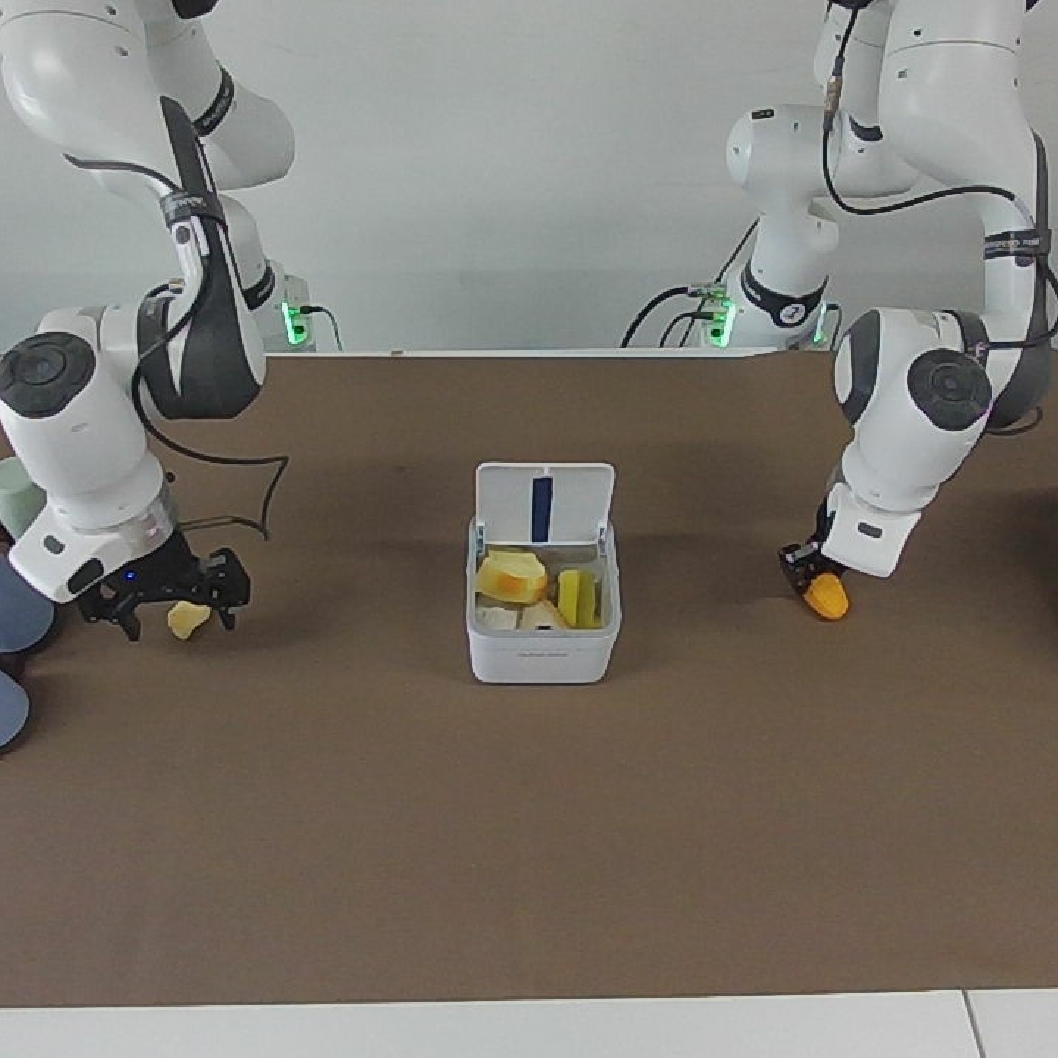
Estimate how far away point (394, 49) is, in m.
1.52
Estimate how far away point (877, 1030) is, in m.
0.77
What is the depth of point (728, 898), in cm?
83.4
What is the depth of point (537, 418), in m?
1.18
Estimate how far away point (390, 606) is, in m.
1.01
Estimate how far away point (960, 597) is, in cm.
102.6
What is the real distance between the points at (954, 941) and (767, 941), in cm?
17.0
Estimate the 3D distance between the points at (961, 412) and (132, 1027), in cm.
85.3
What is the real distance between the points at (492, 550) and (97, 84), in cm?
53.9
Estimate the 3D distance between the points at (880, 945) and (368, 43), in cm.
149.5
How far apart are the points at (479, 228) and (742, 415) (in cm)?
87.0
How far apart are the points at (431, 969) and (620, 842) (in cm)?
20.7
